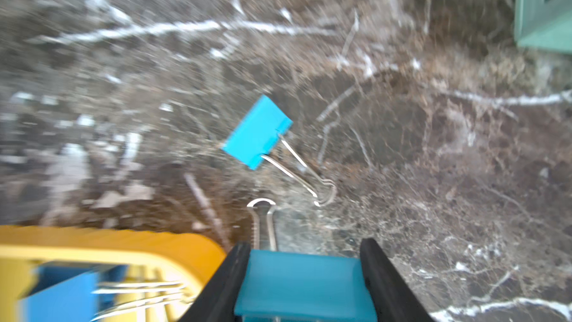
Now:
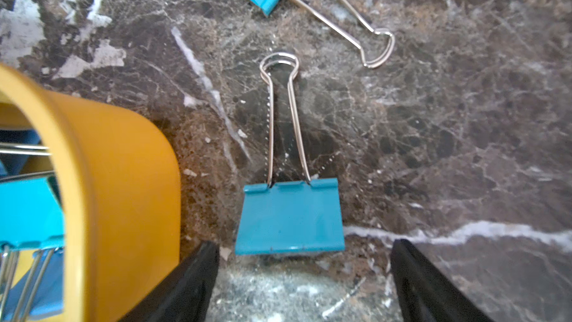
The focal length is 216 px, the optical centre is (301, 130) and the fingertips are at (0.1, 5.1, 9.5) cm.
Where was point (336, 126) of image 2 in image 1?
[299, 243]
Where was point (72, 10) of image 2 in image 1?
[109, 157]
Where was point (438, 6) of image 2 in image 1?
[362, 165]
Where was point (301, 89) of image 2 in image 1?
[276, 218]
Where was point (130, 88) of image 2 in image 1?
[154, 215]
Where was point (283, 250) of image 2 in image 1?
out of view
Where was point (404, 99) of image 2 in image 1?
[343, 225]
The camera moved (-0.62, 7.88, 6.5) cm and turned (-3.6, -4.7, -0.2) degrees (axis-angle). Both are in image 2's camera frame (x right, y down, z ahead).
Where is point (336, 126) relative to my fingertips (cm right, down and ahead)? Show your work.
Same point in image 1: (299, 243)
Lens distortion: small, but non-square pixels can throw off triangulation
Estimated depth: about 11.9 cm
Right of the camera = (x - centre x) * depth / focal length = (336 - 301) * 11.9 / 216 = 1.9 cm
Down from the camera = (y - centre y) * depth / focal length = (126 - 130) * 11.9 / 216 = -0.2 cm
Offset = (right, down, depth) - fingertips = (1.9, -0.2, 11.9) - (0.1, 5.1, 9.5) = (1.8, -5.3, 2.4) cm
Between the fingers? no
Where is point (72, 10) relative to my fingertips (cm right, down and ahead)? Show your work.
Same point in image 1: (109, 157)
Lens distortion: small
With the camera's turn undone = (109, 157) rotated by (3.6, 4.7, 0.2) degrees = (139, 141)
Shift in y = 141 - 10 = 131 px
Pixels from centre = 141 - 130 = 11 px
Depth = (focal length * move down - pixels from centre * move ahead) / shift = (216 * 7.88 - 11 * 6.5) / 131 = (1702.08 - 71.5) / 131 = 1630.58 / 131 = 12.4 cm
Right of the camera: about -13.2 cm
Down from the camera: about -6.5 cm
Offset = (right, down, depth) - fingertips = (-13.2, -6.5, 12.4) - (0.1, 5.1, 9.5) = (-13.3, -11.6, 2.9) cm
Between the fingers? no
